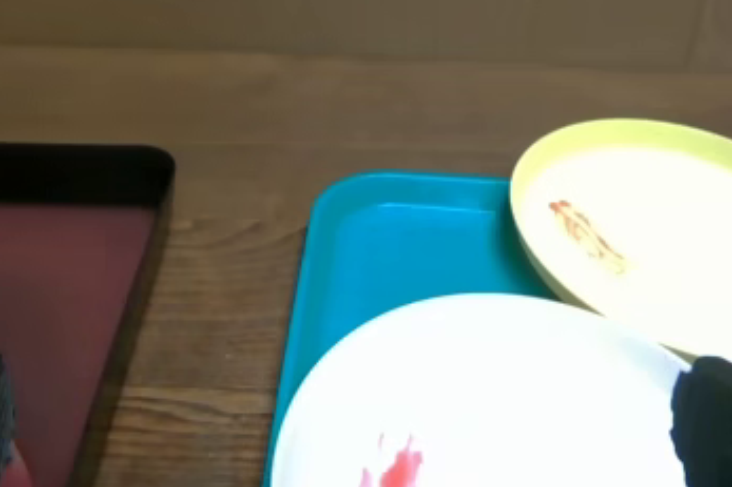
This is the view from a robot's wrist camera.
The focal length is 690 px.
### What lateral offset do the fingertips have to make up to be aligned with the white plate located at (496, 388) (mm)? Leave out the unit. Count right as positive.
+65

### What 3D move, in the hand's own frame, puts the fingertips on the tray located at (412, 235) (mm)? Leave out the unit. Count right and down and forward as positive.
[+38, +147, +261]

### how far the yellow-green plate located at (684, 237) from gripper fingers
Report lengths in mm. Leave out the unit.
351

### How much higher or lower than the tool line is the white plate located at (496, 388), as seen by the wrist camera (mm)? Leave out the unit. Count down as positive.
+150

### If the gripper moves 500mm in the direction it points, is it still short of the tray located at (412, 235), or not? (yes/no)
No.

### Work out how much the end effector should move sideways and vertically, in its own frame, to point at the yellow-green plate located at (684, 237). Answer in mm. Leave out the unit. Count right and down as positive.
[+192, +145]

